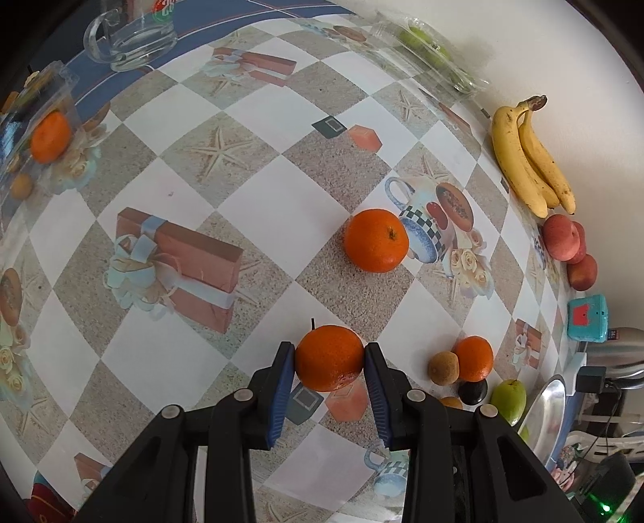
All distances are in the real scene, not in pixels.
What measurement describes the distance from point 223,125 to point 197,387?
17.7cm

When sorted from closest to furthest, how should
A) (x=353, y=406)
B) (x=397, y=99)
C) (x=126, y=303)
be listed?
(x=126, y=303) → (x=353, y=406) → (x=397, y=99)

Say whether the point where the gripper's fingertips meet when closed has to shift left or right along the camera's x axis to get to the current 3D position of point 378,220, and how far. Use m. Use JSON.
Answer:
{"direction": "right", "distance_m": 0.029}

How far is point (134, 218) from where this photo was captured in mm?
117

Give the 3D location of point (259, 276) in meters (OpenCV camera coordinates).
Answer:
(-0.039, -0.004, 0.139)

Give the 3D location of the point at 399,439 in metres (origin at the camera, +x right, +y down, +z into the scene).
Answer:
(0.022, 0.047, 0.062)

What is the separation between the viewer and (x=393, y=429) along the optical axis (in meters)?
0.064

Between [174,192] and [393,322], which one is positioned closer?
[174,192]

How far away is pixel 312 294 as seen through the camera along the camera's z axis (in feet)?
0.486

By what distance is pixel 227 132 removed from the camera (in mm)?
143

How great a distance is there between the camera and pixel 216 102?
0.142m

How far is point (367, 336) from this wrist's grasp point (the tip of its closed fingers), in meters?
0.037

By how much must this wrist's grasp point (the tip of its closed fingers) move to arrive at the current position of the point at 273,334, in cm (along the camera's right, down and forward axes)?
(-3.0, -0.5, 0.7)

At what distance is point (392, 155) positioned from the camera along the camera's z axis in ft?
0.603

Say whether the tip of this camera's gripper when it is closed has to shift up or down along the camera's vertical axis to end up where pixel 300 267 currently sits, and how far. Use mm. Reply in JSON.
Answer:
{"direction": "up", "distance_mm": 44}

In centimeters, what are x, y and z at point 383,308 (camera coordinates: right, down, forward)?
(3.9, 1.7, 16.2)

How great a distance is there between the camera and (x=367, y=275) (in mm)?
162

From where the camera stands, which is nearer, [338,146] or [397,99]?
[338,146]

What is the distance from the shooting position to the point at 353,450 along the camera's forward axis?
140mm

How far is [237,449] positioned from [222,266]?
104 mm

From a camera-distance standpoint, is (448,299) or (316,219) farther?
(448,299)

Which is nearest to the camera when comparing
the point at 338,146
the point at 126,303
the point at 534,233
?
the point at 126,303

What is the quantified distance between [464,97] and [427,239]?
12.17 inches

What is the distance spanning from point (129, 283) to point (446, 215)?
0.802 ft

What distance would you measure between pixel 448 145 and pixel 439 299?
0.169 m

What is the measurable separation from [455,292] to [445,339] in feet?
0.133

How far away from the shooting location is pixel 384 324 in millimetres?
161
